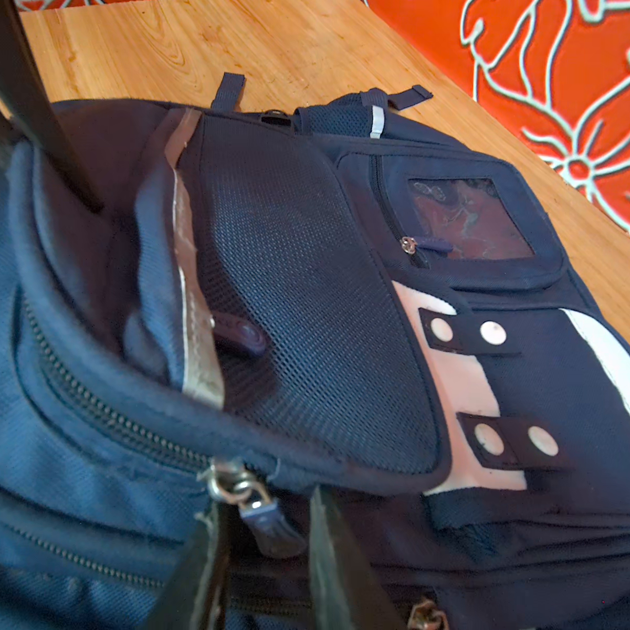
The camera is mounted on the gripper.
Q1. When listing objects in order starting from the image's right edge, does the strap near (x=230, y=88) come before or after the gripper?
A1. after

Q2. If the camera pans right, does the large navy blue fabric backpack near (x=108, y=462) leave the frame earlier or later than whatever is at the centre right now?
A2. earlier

